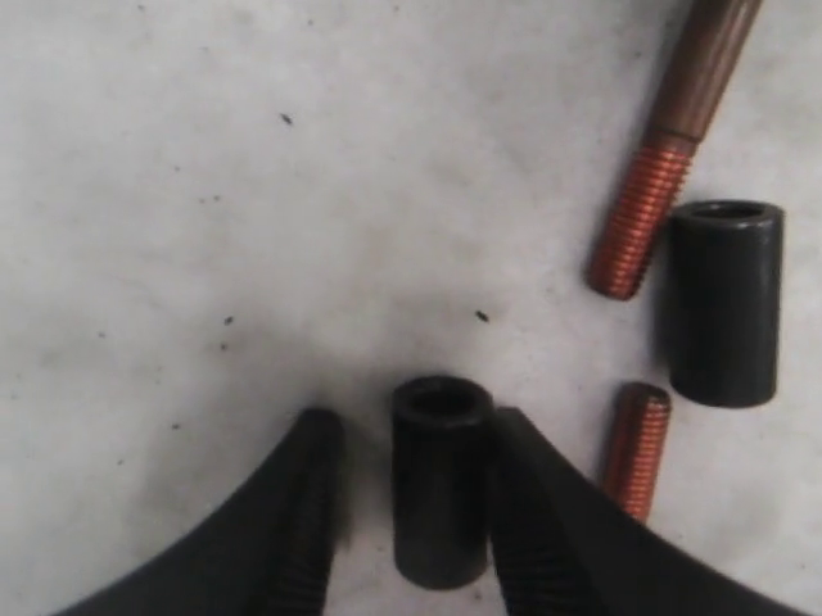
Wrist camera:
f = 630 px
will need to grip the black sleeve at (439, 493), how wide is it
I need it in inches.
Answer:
0.7 inches
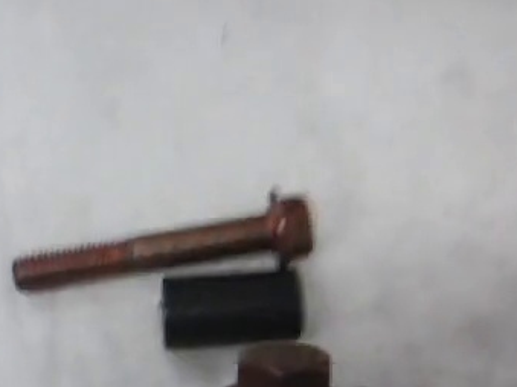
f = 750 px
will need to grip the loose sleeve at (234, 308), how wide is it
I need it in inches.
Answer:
0.6 inches
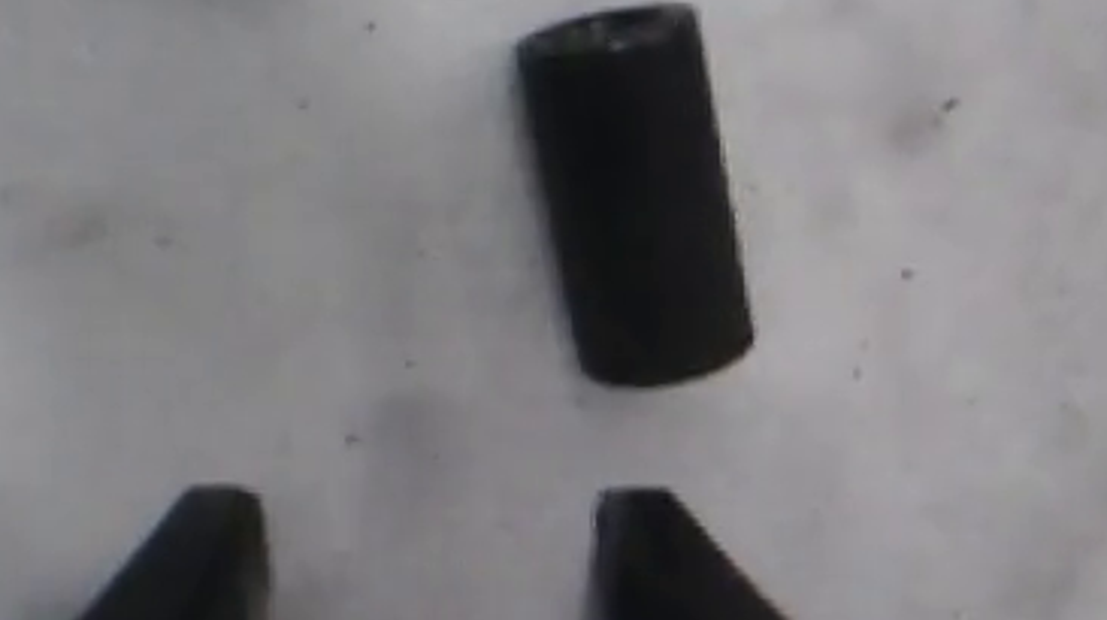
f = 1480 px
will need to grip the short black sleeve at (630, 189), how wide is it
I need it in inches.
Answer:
0.7 inches
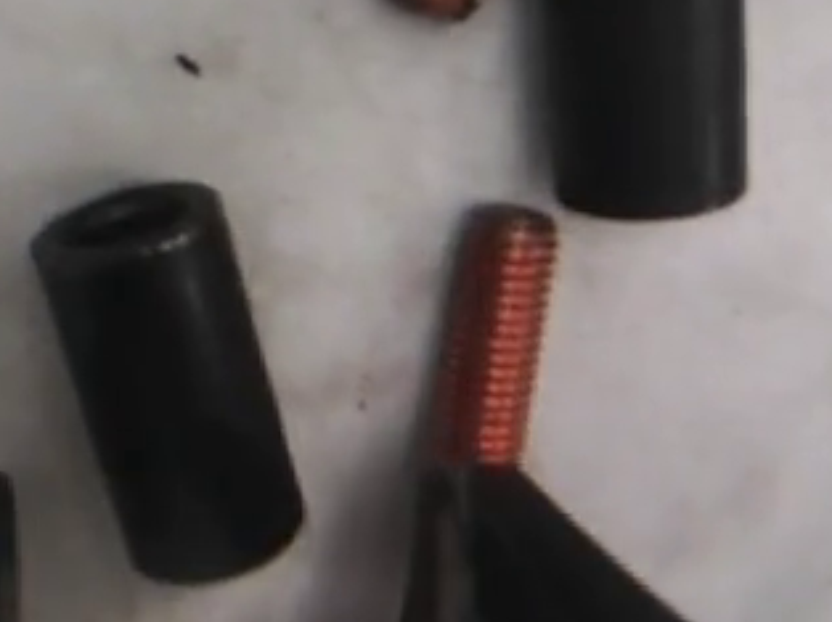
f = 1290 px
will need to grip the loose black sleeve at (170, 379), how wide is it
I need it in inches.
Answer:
0.7 inches
